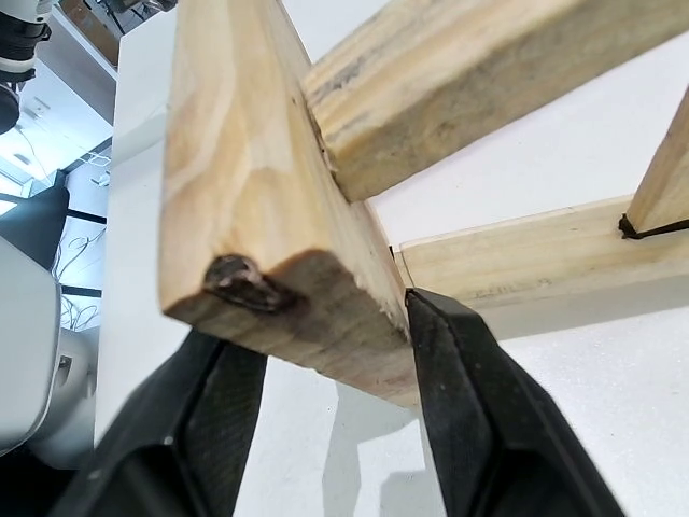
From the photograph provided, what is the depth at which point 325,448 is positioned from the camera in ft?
0.55

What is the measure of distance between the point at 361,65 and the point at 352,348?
0.07 meters

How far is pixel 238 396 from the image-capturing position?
0.07 meters

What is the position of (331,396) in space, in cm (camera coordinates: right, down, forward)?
(-0.7, 6.6, 18.0)

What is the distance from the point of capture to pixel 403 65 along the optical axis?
0.07 meters

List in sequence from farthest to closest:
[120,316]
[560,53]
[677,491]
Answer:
[120,316] > [677,491] > [560,53]

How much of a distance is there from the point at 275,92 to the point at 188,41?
28 mm

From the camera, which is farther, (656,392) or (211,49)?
(656,392)

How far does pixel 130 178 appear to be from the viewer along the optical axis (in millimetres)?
364

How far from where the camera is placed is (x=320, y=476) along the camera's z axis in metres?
0.16

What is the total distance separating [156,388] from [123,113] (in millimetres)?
525

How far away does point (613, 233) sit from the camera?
0.14m

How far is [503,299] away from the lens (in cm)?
14.4

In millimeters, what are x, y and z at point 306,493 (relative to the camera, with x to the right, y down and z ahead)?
(-18, 107, 162)

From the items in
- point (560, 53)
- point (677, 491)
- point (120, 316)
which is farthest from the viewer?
point (120, 316)

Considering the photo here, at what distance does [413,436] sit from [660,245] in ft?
0.44

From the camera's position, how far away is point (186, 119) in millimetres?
66

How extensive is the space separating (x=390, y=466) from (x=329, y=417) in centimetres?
3.8

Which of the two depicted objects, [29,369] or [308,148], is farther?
[29,369]

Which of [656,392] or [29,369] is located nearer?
[656,392]

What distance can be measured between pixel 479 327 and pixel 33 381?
372 mm

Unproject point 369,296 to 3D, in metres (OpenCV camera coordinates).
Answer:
(0.005, 0.004, 0.065)

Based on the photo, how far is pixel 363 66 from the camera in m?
0.07
